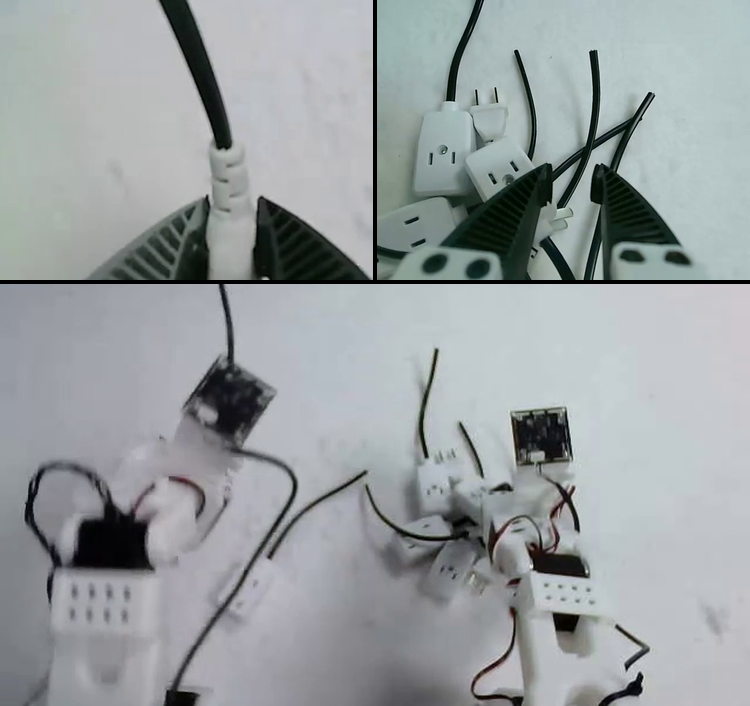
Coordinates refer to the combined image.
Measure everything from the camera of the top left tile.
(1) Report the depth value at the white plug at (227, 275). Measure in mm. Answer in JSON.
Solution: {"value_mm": 119}
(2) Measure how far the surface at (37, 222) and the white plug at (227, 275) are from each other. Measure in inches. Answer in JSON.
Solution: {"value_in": 8.7}
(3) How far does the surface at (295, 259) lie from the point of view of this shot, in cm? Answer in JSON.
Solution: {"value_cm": 10.8}
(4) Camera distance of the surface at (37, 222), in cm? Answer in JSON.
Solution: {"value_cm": 31.8}
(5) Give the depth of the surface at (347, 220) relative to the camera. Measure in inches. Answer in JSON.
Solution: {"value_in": 9.2}
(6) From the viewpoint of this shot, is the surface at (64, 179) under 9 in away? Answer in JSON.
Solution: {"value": false}
